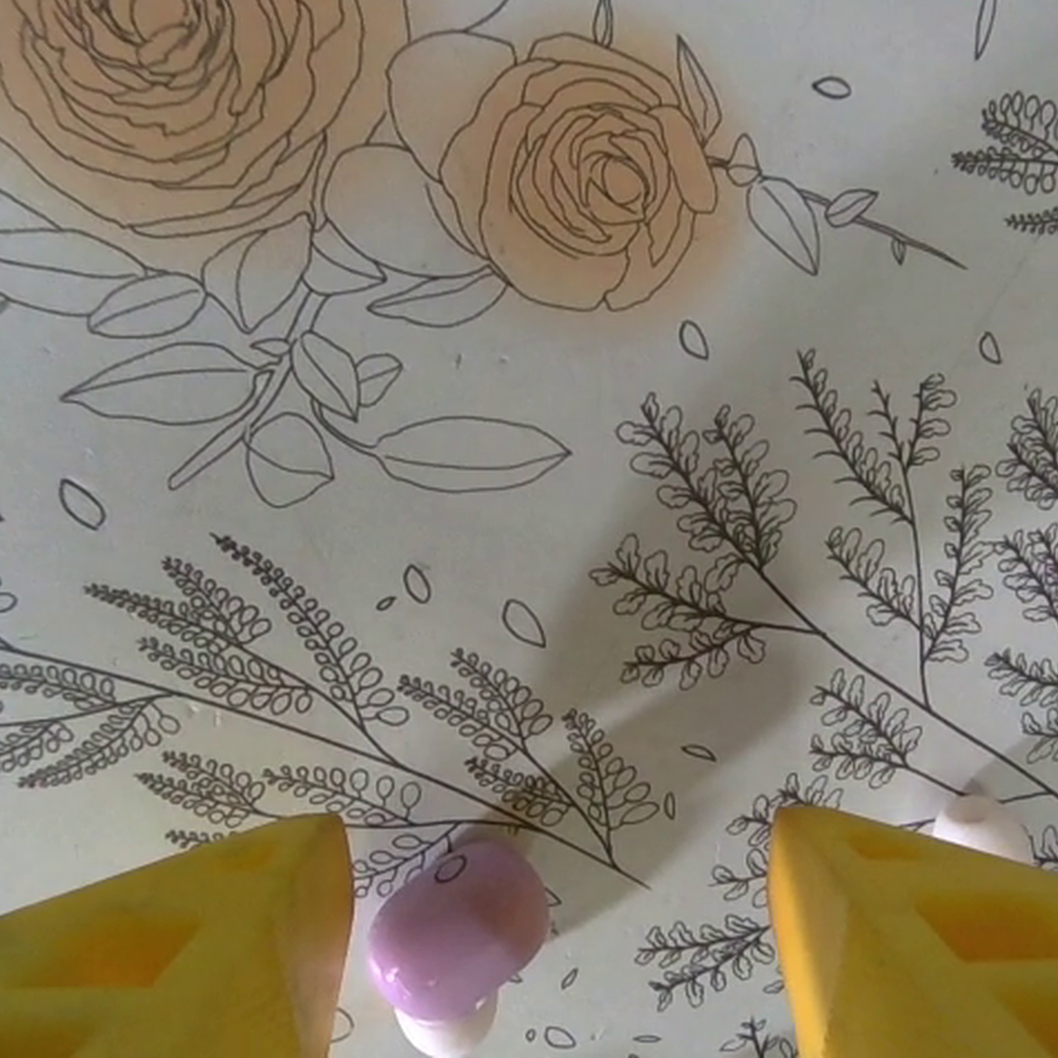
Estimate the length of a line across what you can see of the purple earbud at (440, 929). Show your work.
Physical size ≈ 1.7 cm
Edges: (390, 896), (514, 977)
Size in pixels = √((514 − 390)² + (977 − 896)²) = 148 px
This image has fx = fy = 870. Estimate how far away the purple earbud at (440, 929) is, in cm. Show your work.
Distance = focal length × physical size / size in pixels = 870 × 1.7 / 148 = 10.0 cm
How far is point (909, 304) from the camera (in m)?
0.100
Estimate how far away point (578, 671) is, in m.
0.103
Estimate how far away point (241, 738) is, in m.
0.096
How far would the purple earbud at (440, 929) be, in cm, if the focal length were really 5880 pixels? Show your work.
Distance = focal length × physical size / size in pixels = 5880 × 1.7 / 148 = 67.5 cm
